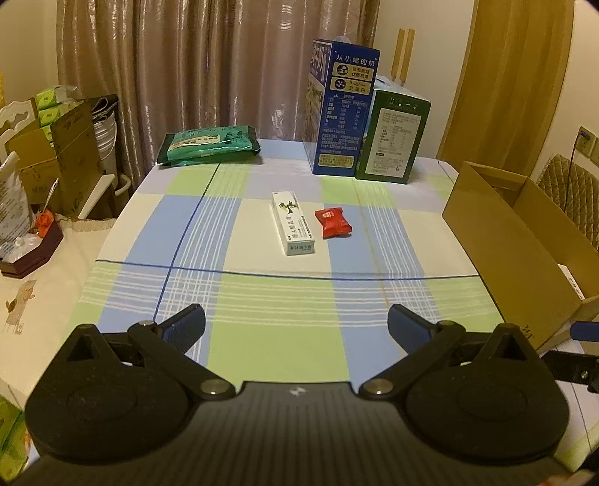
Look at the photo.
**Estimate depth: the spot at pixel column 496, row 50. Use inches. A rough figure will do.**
The spot at pixel column 496, row 50 sits about 20 in away.

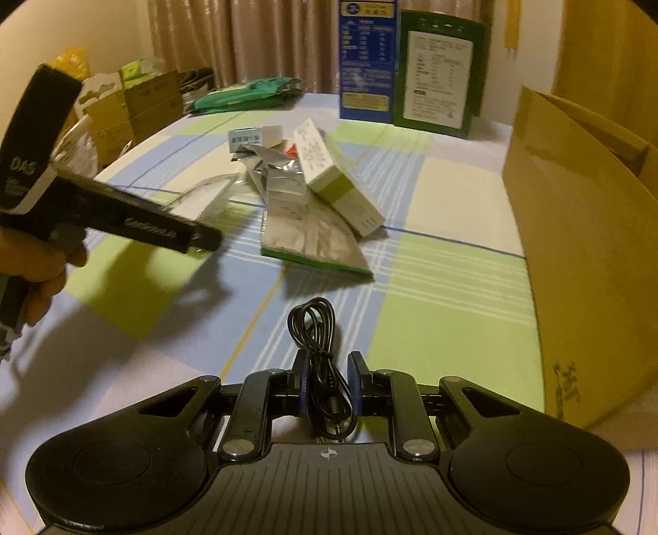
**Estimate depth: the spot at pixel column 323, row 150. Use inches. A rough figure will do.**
The spot at pixel column 323, row 150 sits about 9 in away.

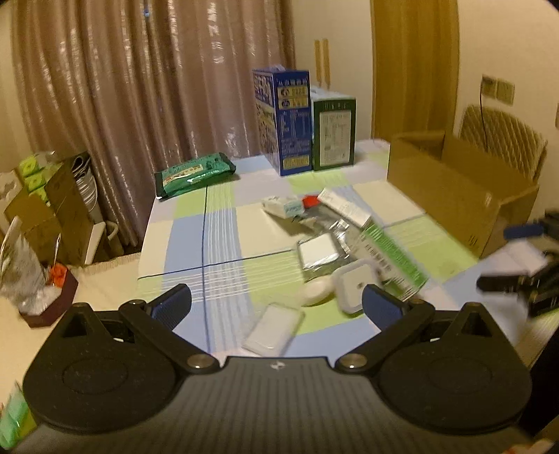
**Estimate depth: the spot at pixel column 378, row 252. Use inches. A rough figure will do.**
The spot at pixel column 378, row 252 sits about 13 in away.

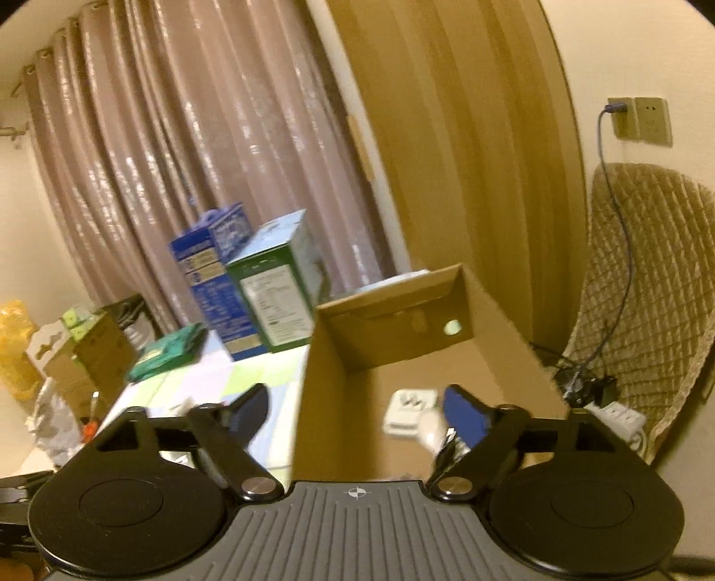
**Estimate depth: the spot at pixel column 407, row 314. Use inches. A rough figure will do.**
The spot at pixel column 407, row 314 sits about 18 in away.

